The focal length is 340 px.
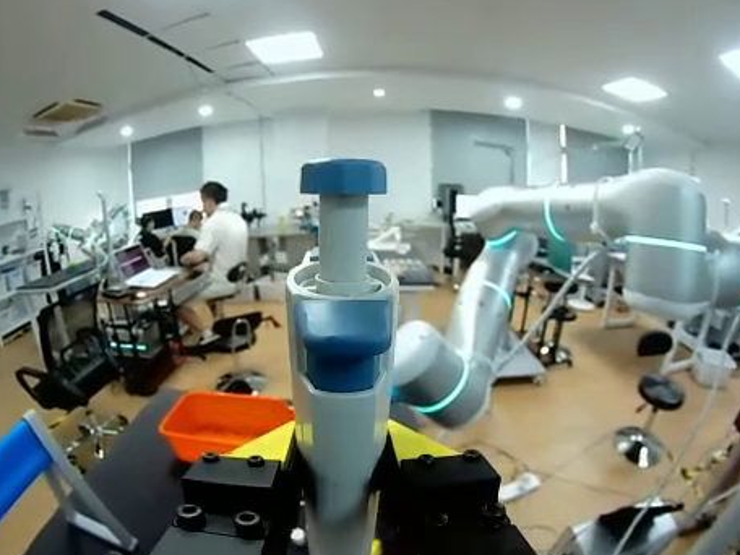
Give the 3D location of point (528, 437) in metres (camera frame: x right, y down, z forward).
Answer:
(0.907, 0.873, 1.639)

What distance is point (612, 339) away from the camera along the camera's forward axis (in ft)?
9.076

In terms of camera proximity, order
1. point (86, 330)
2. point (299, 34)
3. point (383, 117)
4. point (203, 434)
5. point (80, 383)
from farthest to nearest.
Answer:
1. point (383, 117)
2. point (299, 34)
3. point (86, 330)
4. point (80, 383)
5. point (203, 434)

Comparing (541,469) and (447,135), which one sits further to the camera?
(447,135)

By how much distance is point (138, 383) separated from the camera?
198.4 centimetres

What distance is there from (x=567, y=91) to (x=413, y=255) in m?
3.138

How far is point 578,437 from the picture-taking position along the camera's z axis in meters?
1.580

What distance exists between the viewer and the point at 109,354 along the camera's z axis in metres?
1.395

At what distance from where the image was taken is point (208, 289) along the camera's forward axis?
98.25 inches

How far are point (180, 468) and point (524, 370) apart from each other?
2.199 metres

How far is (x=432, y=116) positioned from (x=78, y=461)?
19.209ft

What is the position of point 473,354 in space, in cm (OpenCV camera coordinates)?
(15.6, 11.3, 49.2)

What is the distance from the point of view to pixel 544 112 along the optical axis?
14.209ft

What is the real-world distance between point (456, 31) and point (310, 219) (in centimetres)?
270.8

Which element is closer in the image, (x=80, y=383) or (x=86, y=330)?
(x=80, y=383)

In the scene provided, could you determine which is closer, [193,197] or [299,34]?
[299,34]

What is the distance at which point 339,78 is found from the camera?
11.174ft

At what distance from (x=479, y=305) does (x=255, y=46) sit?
2.969m

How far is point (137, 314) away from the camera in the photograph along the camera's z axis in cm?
249.2

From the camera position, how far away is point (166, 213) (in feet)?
16.893

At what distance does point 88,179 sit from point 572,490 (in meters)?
6.901

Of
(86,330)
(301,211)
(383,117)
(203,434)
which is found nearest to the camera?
(203,434)

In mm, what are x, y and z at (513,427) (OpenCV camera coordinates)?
(849, 849, 1739)
